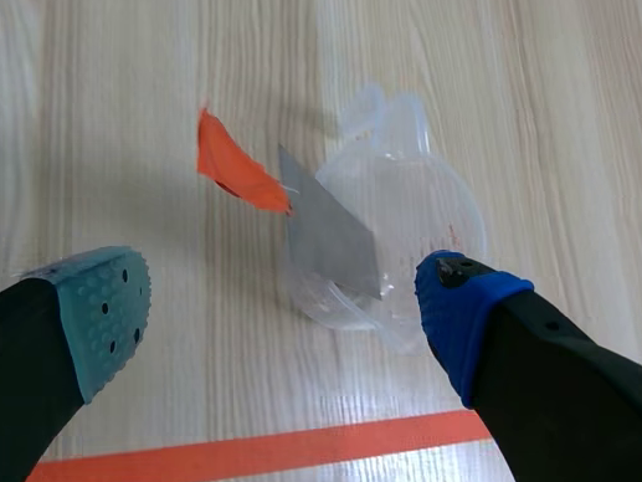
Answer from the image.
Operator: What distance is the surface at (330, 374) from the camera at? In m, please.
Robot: The camera is separated from the surface at (330, 374) by 0.289 meters.
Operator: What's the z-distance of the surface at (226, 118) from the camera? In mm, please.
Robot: The z-distance from the camera to the surface at (226, 118) is 305 millimeters.
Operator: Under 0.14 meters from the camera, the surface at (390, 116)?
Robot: no
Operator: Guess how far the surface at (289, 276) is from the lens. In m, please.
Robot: The camera is separated from the surface at (289, 276) by 0.294 meters.
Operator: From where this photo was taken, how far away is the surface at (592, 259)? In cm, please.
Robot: The distance between the lens and the surface at (592, 259) is 37.3 centimeters.
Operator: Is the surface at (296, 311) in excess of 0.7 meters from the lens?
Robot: no
